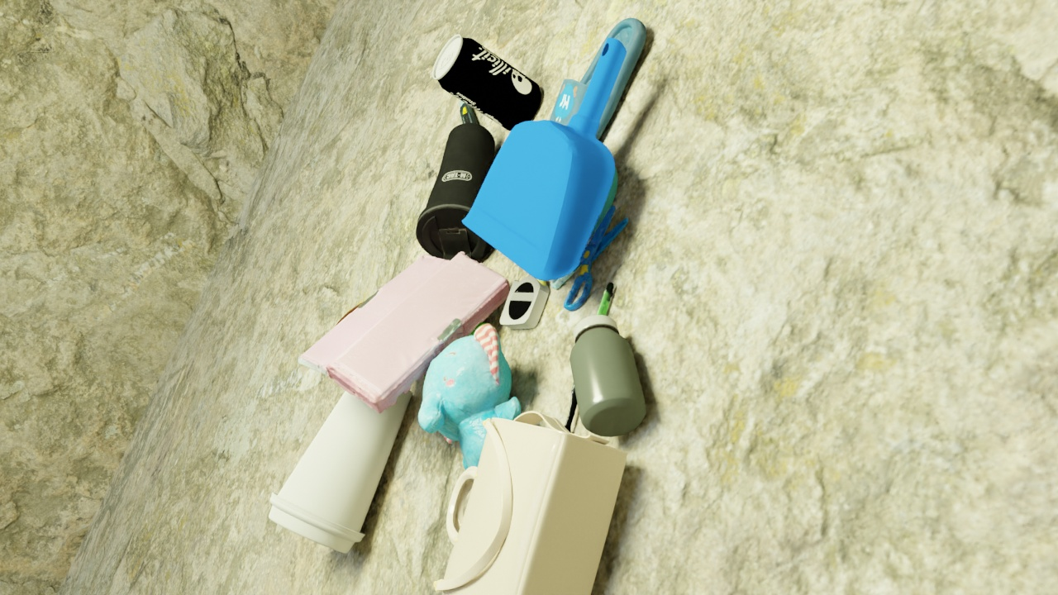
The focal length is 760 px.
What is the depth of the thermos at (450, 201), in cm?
108.3
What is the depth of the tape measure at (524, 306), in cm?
90.1
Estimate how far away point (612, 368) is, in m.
0.67
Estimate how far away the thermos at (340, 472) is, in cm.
101.3
